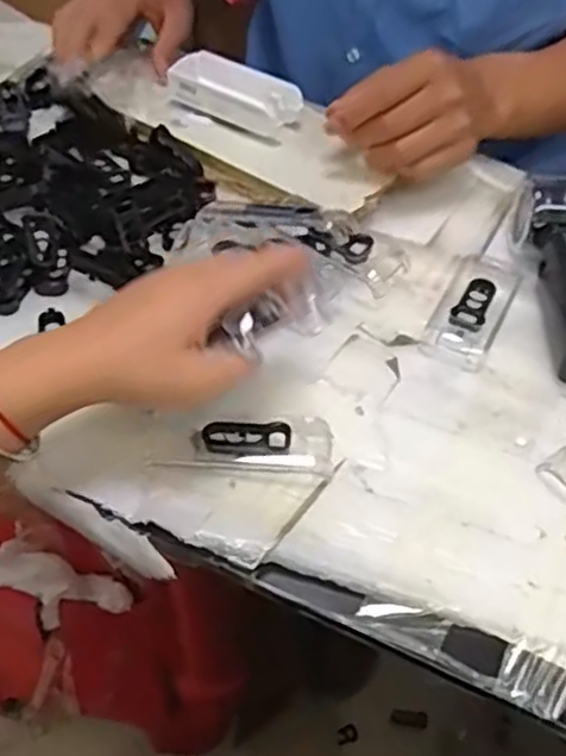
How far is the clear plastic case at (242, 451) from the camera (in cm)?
45.4
